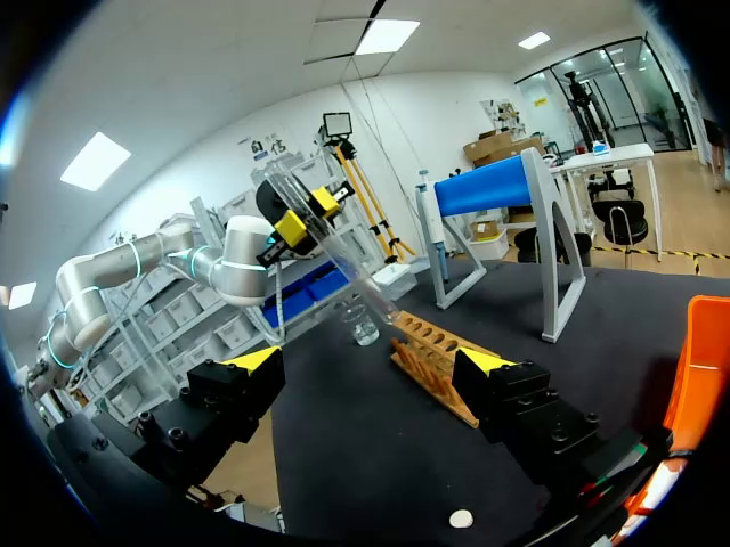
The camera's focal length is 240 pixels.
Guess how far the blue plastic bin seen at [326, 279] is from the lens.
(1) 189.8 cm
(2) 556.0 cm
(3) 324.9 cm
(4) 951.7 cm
(1)
